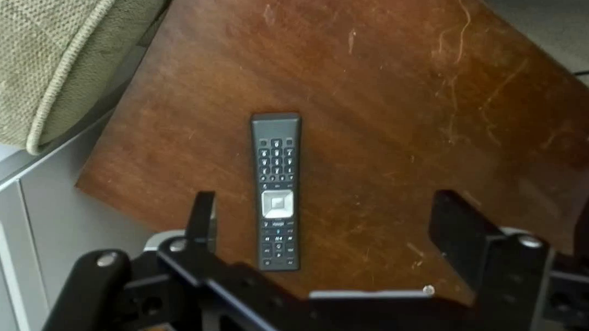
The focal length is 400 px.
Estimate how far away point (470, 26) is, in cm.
39.1
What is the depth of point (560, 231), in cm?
48.0
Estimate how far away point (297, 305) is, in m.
0.085
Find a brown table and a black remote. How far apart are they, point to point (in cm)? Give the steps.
Brown table: at (362, 89), depth ~ 41.0 cm
Black remote: at (279, 171), depth ~ 43.2 cm
Difference in the image plane ~ 11.9 cm
Depth difference = 43.2 - 41.0 = 2.2 cm
Total distance = sqrt(difference in the image plane**2 + depth difference**2) = sqrt(11.9**2 + 2.2**2) = 12.1 cm
